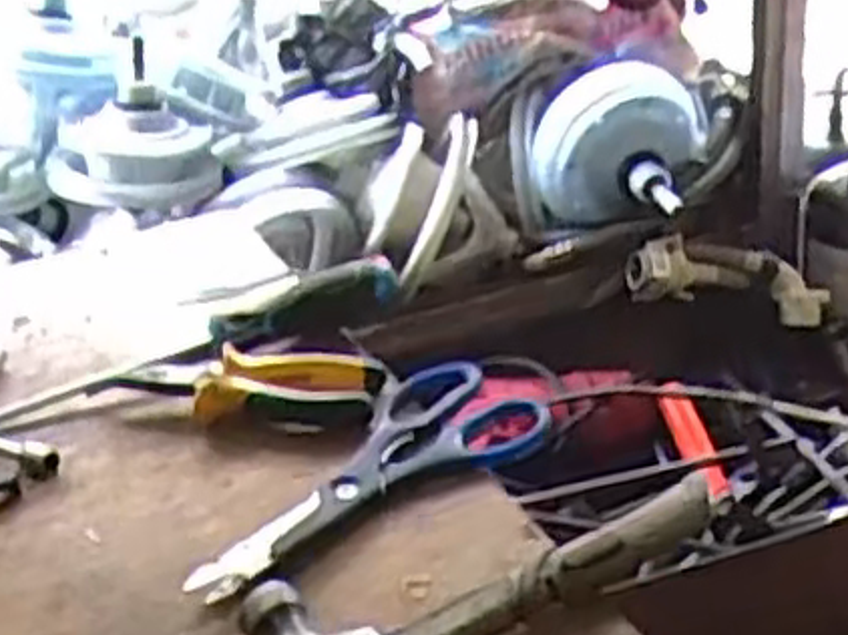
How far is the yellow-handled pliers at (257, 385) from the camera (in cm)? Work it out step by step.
Edges: (108, 381), (381, 391)
Real size across the line of sight: about 14.7 cm
Size in pixels = sqrt((381 - 108)^2 + (391 - 381)^2) = 273 px
Focal length: about 1280 px
Distance = focal length * real size / size in pixels = 1280 * 14.7 / 273 = 68.9 cm
